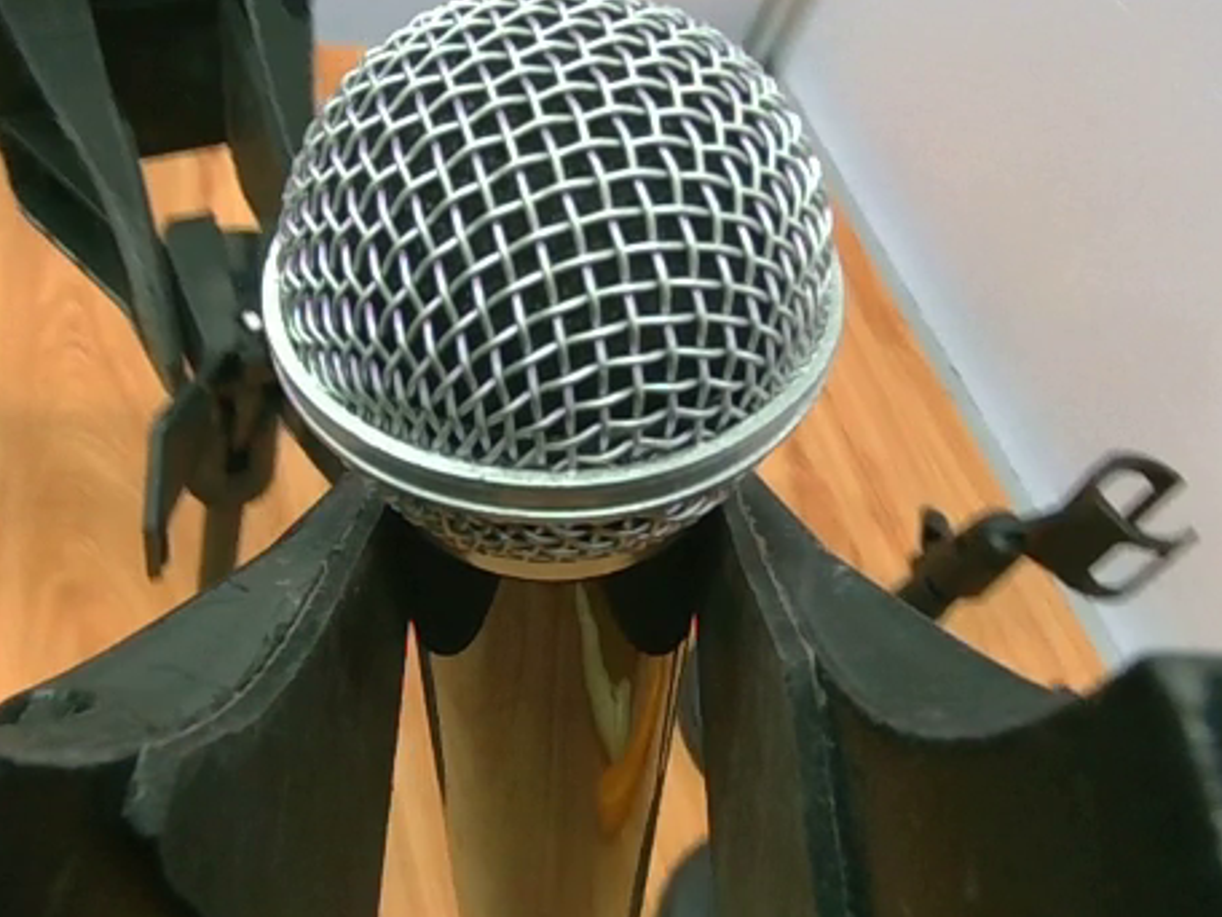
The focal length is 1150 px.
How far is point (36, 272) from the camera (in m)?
0.62
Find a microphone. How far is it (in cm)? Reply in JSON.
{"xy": [556, 282], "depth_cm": 8.5}
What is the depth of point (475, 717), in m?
0.14
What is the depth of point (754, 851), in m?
0.09
